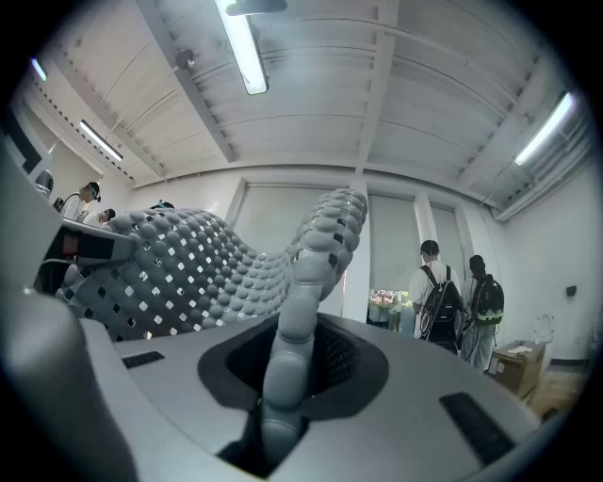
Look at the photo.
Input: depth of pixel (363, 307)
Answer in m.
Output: 1.26
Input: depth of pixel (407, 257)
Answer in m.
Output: 1.53
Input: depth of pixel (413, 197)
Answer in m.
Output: 1.76
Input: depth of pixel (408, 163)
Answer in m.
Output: 1.54
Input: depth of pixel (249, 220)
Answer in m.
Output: 1.89
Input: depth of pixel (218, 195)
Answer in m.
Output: 1.93
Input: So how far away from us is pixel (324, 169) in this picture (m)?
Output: 1.83
